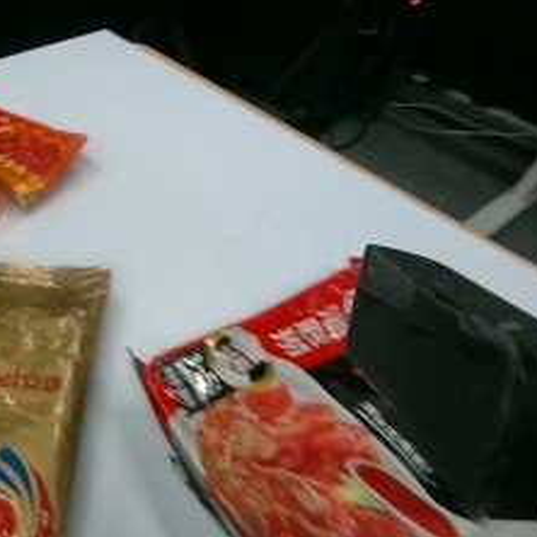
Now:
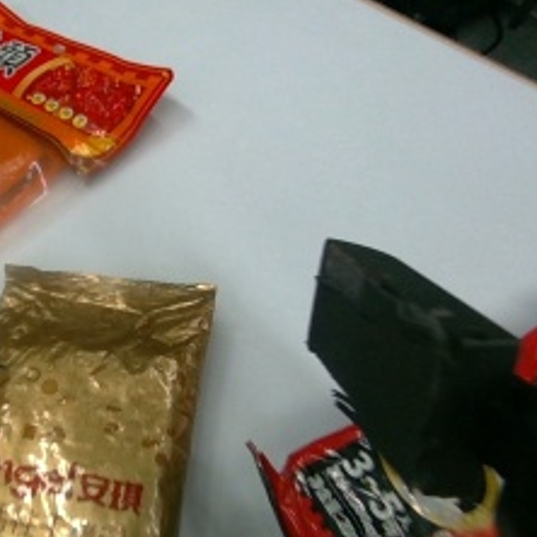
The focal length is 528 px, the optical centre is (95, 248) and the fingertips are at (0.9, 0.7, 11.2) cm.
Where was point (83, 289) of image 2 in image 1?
[23, 274]
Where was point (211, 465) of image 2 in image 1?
[108, 379]
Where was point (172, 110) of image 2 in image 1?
[88, 163]
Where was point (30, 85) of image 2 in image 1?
out of view
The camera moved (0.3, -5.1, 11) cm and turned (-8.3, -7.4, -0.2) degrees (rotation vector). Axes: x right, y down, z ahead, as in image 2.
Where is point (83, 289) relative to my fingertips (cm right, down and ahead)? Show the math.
Same point in image 1: (23, 274)
Lens distortion: small
Without the rotation = (23, 274) rotated by (8.3, 7.4, 0.2) degrees = (92, 197)
Disparity in y = 197 - 289 = -92 px
Pixels from centre = 197 - 248 = -51 px
Depth = (focal length * move down - pixels from centre * move ahead) / disparity = (528 * (-5.1) - (-51) * 11) / (-92) = (-2692.8 - (-561)) / (-92) = -2131.8 / (-92) = 23.2 cm
Right of the camera = (x - centre x) * depth / focal length = (83 - 95) * 23.2 / 528 = -0.5 cm
Down from the camera = (y - centre y) * depth / focal length = (289 - 248) * 23.2 / 528 = 1.8 cm
From the fingertips = (right, down, depth) - fingertips = (-0.5, 1.8, 23.2) - (0.9, 0.7, 11.2) = (-1.4, 1.1, 12.0) cm
Is that point where the fingertips would close? no
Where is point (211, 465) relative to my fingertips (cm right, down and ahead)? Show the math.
Same point in image 1: (108, 379)
Lens distortion: small
Without the rotation = (108, 379) rotated by (8.3, 7.4, 0.2) degrees = (175, 301)
Disparity in y = 301 - 465 = -164 px
Pixels from centre = 301 - 248 = 53 px
Depth = (focal length * move down - pixels from centre * move ahead) / disparity = (528 * (-5.1) - 53 * 11) / (-164) = (-2692.8 - 583) / (-164) = -3275.8 / (-164) = 20.0 cm
Right of the camera = (x - centre x) * depth / focal length = (211 - 95) * 20.0 / 528 = 4.4 cm
Down from the camera = (y - centre y) * depth / focal length = (465 - 248) * 20.0 / 528 = 8.2 cm
From the fingertips = (right, down, depth) - fingertips = (4.4, 8.2, 20.0) - (0.9, 0.7, 11.2) = (3.5, 7.5, 8.8) cm
Is that point where the fingertips would close? no
